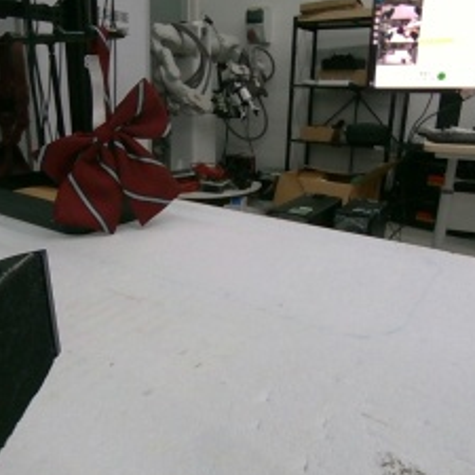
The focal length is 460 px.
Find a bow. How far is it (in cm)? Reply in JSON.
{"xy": [108, 172], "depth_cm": 44.1}
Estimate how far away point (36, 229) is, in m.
0.458
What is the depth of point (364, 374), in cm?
23.2
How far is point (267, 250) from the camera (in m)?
0.412
